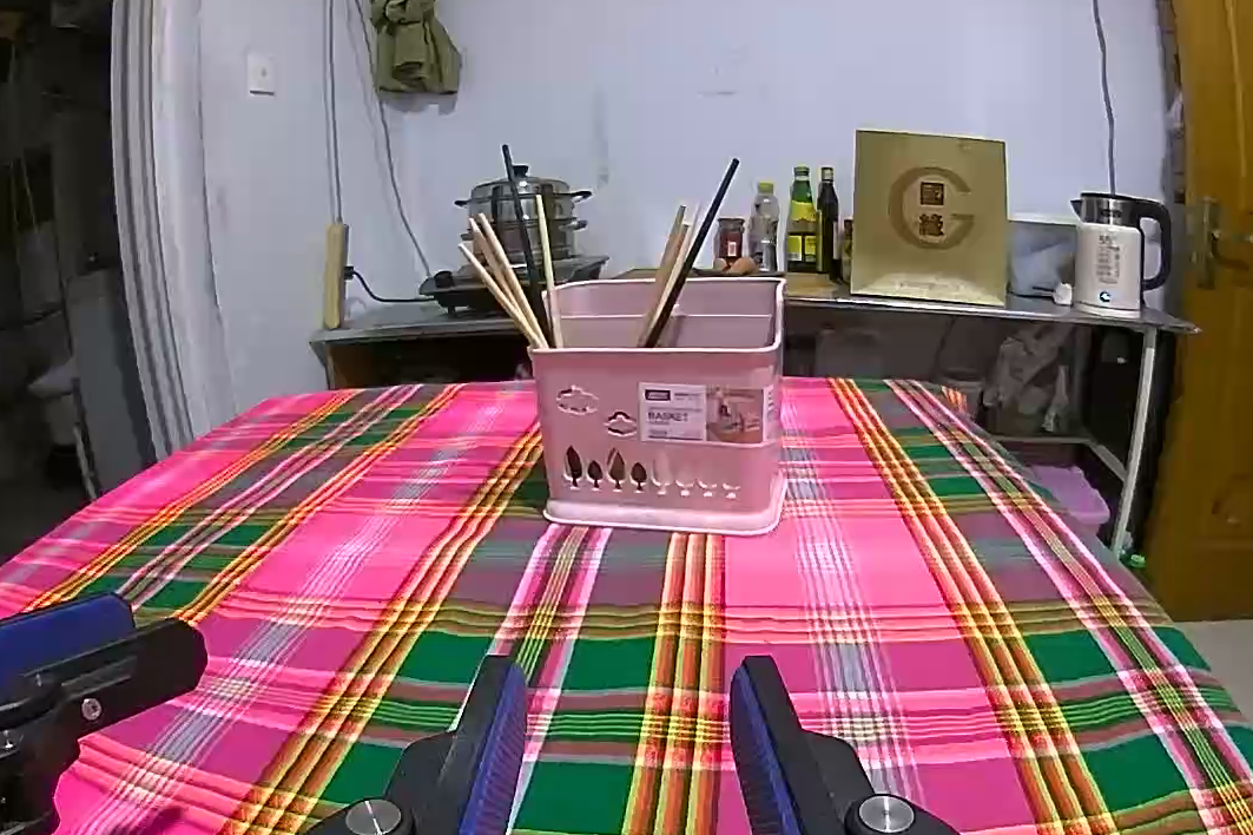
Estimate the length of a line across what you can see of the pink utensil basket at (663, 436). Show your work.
True size ≈ 14.0 cm
Edges: (539, 405), (778, 405)
Size in the image = 778 - 539 = 239 px
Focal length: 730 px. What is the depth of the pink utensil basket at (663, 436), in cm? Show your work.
Distance from the camera = focal length · true size / size in the image = 730 · 14.0 / 239 = 42.8 cm
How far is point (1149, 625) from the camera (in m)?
0.287
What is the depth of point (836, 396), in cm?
69.0
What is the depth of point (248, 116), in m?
1.160
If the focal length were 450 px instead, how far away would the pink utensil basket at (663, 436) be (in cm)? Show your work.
Distance from the camera = focal length · true size / size in the image = 450 · 14.0 / 239 = 26.4 cm
